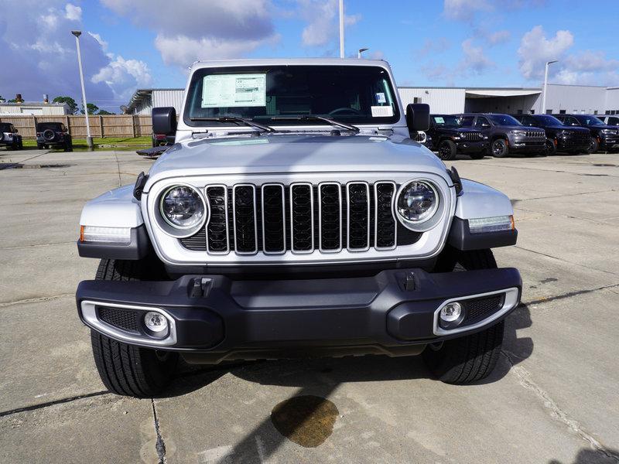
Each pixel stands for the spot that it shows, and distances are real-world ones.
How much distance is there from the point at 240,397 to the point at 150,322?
33.4 inches

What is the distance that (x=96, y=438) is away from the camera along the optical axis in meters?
2.34

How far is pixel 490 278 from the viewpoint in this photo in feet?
7.11

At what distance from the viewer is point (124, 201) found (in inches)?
91.7

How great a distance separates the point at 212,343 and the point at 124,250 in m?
0.60

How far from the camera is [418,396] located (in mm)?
2674

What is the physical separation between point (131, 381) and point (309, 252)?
3.87ft

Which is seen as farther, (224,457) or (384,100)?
(384,100)

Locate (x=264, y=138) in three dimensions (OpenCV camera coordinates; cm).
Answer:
(-26, -55, 285)

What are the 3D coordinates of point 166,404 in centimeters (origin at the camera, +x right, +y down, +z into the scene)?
(-77, 93, 263)

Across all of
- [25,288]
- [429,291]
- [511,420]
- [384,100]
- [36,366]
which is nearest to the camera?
[429,291]

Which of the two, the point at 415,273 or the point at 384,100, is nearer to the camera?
the point at 415,273

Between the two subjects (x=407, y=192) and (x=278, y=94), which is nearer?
(x=407, y=192)

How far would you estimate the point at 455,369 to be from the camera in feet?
8.74

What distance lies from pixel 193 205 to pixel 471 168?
13288mm

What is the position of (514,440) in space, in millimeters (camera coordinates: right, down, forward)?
(969, 984, 2295)

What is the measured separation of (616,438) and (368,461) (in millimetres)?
1194

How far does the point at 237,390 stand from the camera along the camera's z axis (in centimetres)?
275

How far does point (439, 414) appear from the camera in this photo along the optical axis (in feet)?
8.24

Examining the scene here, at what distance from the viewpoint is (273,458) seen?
2189mm

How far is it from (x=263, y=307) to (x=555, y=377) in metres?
1.92

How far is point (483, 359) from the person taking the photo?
2613 mm

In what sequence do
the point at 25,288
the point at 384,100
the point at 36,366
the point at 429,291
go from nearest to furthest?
the point at 429,291 → the point at 36,366 → the point at 384,100 → the point at 25,288
